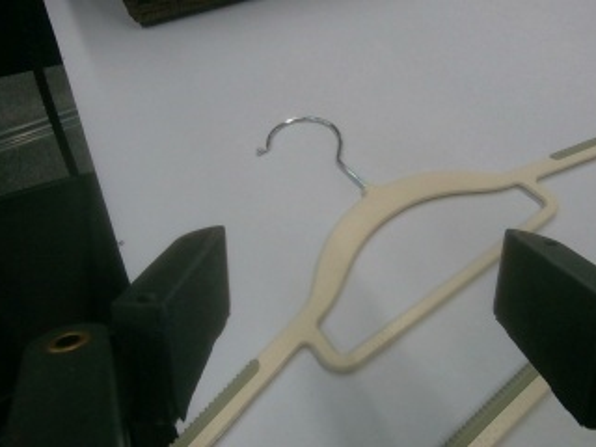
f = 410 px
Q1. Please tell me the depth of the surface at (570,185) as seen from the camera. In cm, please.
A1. It's roughly 22.3 cm from the lens.

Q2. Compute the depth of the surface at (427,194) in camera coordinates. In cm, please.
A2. Maybe 22.4 cm.

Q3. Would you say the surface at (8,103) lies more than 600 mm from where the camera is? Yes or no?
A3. Yes

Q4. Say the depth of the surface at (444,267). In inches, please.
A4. Approximately 7.8 in.

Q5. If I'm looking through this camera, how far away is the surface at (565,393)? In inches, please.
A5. Maybe 2.9 in.

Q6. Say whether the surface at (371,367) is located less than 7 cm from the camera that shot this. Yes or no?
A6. No

